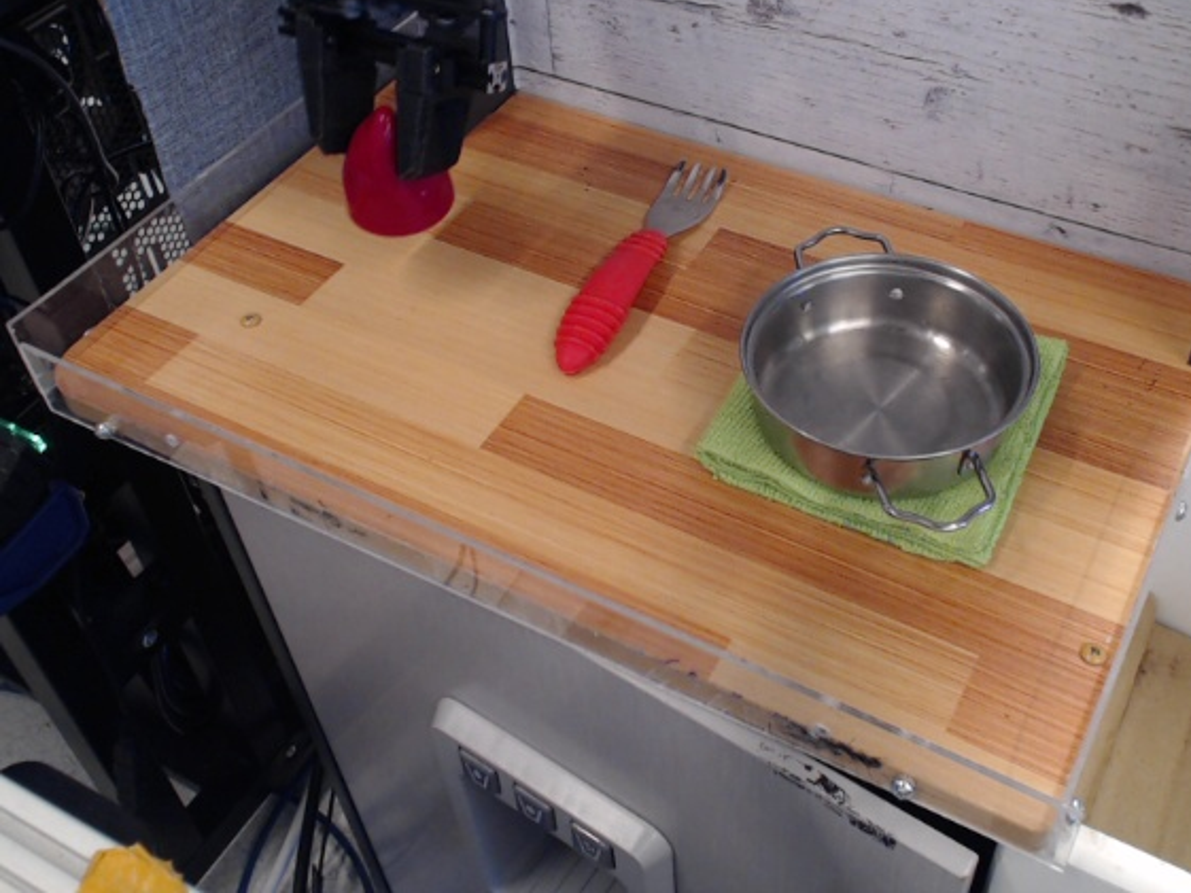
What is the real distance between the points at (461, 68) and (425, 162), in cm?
3.7
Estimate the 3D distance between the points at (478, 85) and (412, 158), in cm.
3.7
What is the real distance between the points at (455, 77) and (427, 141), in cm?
2.5
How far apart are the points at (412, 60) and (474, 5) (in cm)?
2.9
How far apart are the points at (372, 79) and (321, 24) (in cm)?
3.3
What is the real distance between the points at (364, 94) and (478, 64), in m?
0.071
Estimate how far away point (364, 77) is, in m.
0.490
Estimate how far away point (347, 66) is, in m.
0.480
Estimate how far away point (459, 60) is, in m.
0.447
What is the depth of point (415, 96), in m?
0.450
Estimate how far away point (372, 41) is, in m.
0.465
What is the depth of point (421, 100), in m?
0.449
